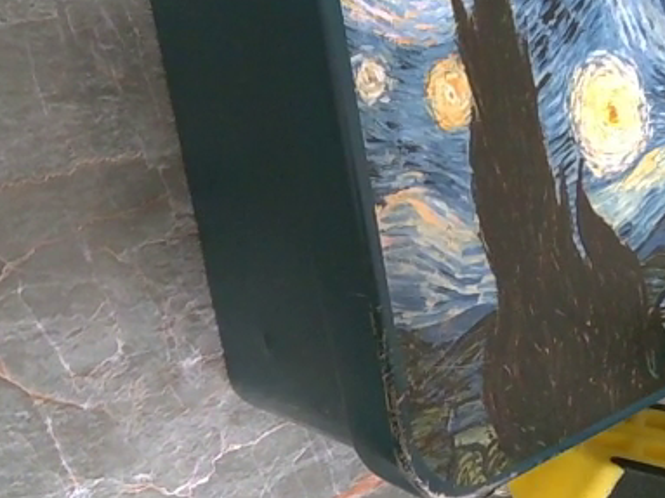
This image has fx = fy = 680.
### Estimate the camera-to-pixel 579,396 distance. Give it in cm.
12.9cm

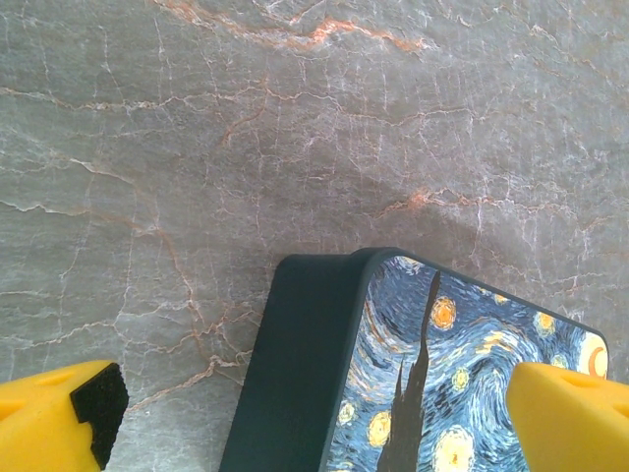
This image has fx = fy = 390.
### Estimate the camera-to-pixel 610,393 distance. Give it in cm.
7.3cm

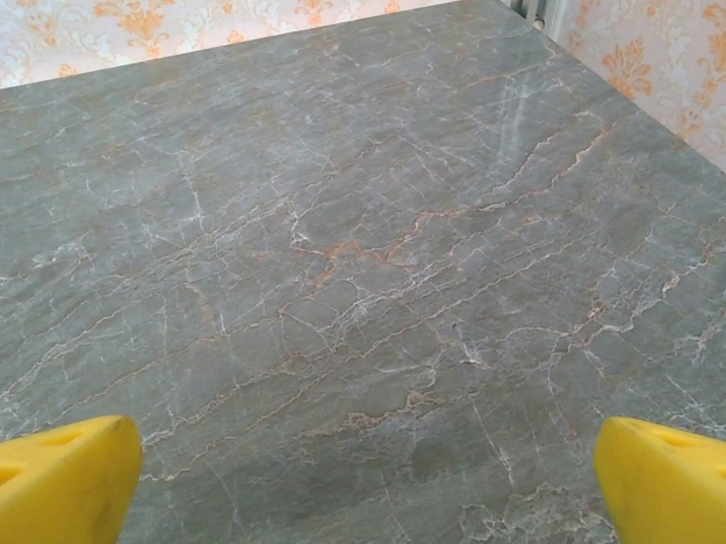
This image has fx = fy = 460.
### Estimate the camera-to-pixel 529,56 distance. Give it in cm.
33.0cm

